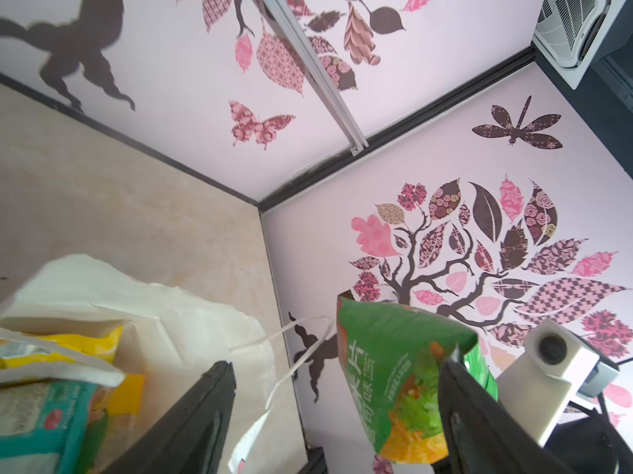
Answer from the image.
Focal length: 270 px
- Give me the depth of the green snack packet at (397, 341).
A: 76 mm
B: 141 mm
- B
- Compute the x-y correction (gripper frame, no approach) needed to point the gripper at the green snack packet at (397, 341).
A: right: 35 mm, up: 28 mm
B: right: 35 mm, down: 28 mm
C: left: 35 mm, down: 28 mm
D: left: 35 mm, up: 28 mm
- B
